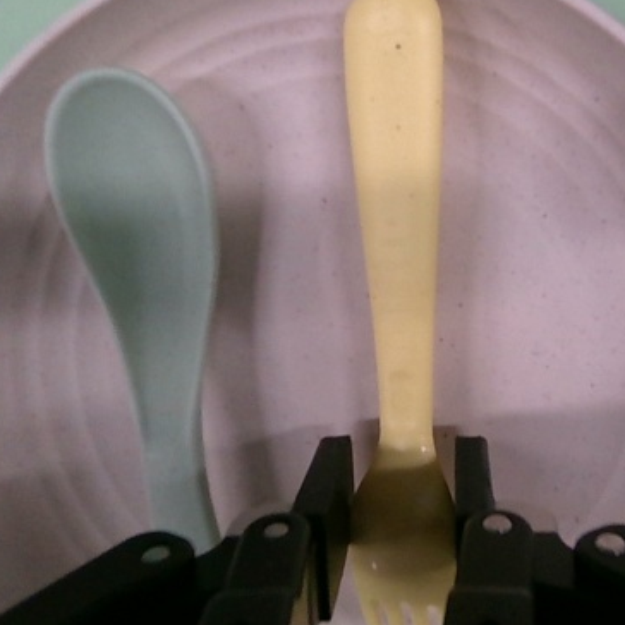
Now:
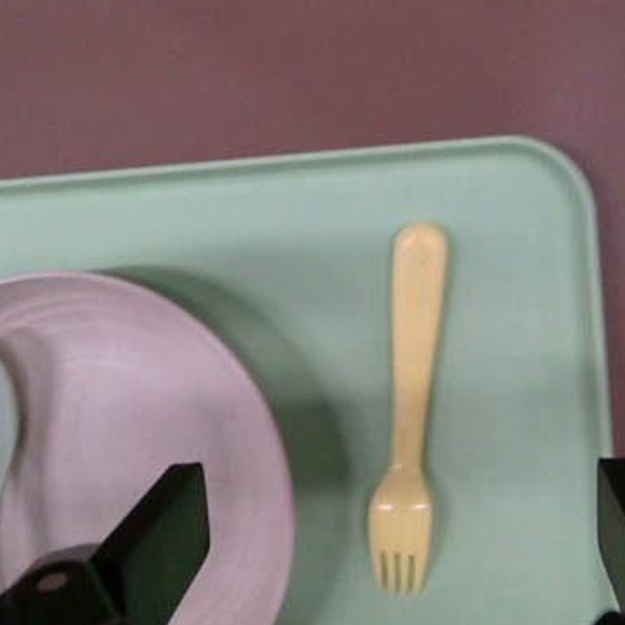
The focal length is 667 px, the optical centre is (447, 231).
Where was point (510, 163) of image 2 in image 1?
out of view
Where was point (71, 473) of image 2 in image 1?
[306, 340]
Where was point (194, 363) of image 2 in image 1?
[531, 131]
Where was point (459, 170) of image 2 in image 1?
out of view
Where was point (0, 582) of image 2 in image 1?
[203, 531]
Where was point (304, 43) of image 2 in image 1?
out of view
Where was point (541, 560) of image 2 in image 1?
out of view
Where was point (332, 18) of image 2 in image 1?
out of view
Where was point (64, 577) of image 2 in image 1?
on the gripper
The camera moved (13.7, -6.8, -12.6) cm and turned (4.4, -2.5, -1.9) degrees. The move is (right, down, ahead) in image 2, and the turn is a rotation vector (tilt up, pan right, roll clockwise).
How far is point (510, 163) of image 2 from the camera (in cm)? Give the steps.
In image 1: out of view, so can't triangulate
Depth by eye: about 28.0 cm
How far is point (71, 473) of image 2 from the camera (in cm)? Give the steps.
In image 1: (306, 340)
Lens distortion: small
Without the rotation = (306, 340) rotated by (-4.4, 2.5, 1.9) degrees = (330, 388)
Shift in x = 330 - 71 = 259 px
Pixels from centre = 330 - 447 = -117 px
Depth = (focal length * move right - pixels from centre * move ahead) / shift = (667 * 13.7 - (-117) * (-12.6)) / 259 = (9137.9 - 1474.2) / 259 = 7663.7 / 259 = 29.6 cm
